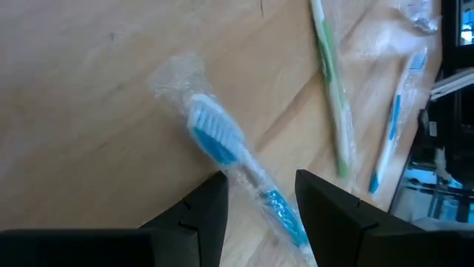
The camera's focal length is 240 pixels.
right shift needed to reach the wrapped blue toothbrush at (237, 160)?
No
